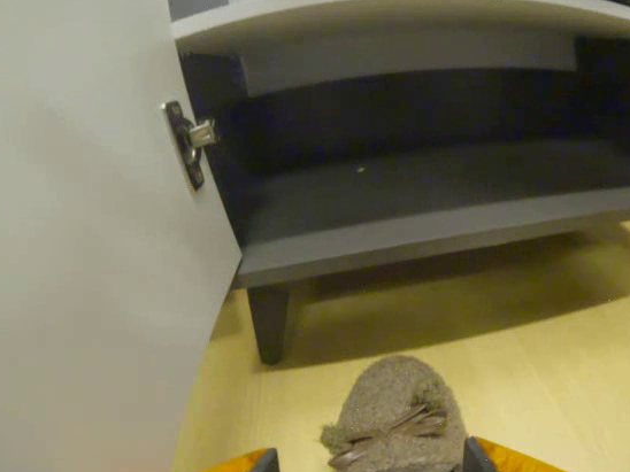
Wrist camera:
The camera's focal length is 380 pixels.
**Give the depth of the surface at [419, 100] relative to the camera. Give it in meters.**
Roughly 0.461 meters from the viewpoint.

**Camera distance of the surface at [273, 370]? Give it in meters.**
Its depth is about 0.311 meters.

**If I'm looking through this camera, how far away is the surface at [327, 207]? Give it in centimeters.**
Maybe 32.4 centimeters.

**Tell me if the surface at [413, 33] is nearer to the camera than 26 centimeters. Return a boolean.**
False

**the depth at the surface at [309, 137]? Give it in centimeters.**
Around 48.5 centimeters.

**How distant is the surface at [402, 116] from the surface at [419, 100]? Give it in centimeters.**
I get 3.5 centimeters.

